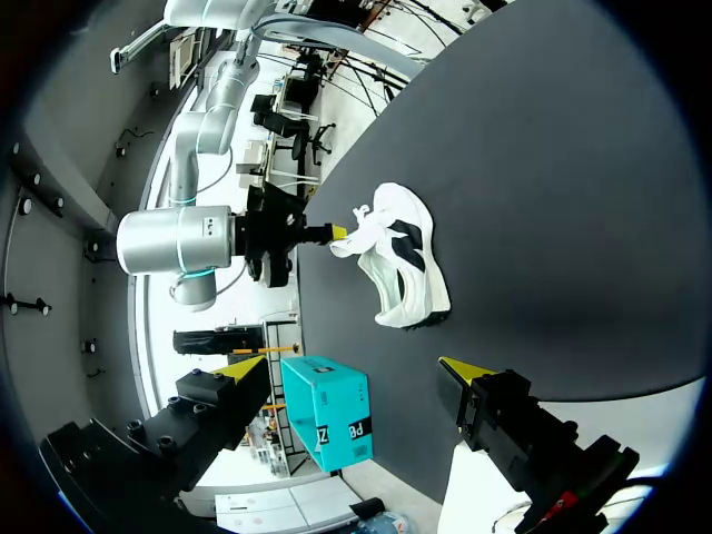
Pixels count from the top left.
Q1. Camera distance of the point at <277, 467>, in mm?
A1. 2532

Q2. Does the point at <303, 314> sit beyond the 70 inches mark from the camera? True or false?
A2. False

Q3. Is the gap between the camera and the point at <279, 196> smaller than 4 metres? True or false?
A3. True

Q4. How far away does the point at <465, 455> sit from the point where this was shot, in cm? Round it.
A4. 16

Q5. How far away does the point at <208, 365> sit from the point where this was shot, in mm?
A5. 2695

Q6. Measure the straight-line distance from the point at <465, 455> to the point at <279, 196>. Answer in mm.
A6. 2436

